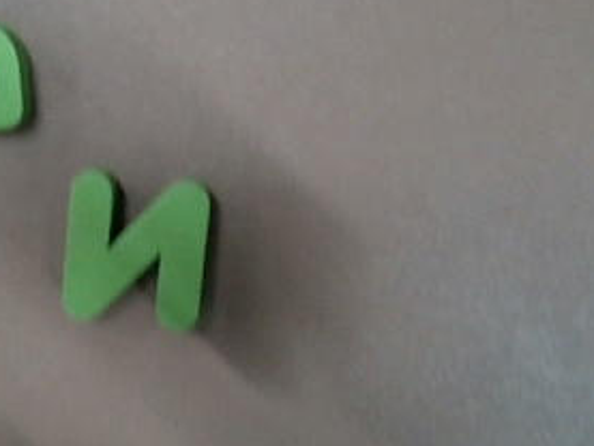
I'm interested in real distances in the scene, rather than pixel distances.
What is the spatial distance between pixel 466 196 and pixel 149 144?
0.226 feet

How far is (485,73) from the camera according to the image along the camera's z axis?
0.179 m

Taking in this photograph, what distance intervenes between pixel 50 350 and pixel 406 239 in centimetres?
8.3

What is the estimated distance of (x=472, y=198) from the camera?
18.4 cm

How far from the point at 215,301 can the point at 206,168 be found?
0.097 feet

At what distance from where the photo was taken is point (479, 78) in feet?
0.588

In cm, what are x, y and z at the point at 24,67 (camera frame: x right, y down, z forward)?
(-5.7, -3.3, 16.8)

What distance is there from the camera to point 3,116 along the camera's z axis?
0.166 m

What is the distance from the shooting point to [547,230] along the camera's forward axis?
187 mm

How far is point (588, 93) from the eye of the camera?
0.182 meters

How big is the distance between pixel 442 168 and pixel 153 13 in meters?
0.070

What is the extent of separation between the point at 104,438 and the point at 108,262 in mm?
44

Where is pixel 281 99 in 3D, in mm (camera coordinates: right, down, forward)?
(-3, -26, 177)

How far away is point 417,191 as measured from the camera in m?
0.183

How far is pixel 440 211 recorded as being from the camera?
0.604ft

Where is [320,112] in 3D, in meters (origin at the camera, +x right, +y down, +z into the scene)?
(0.005, -0.024, 0.178)

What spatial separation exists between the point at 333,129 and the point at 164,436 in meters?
0.079

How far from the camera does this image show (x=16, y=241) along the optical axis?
0.179 metres
